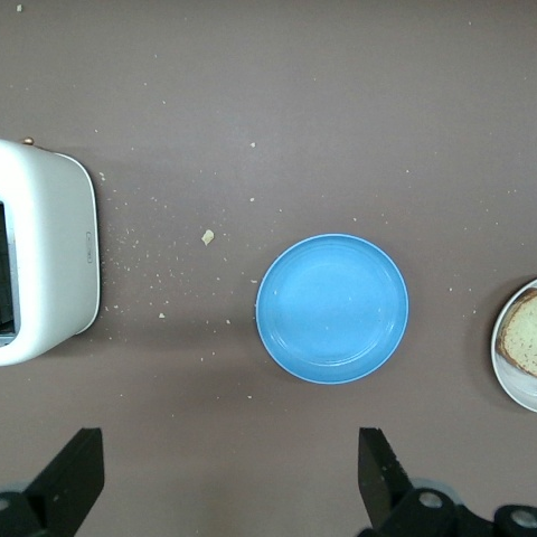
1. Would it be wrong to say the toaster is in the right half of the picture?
Yes
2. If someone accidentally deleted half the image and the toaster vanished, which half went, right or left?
Left
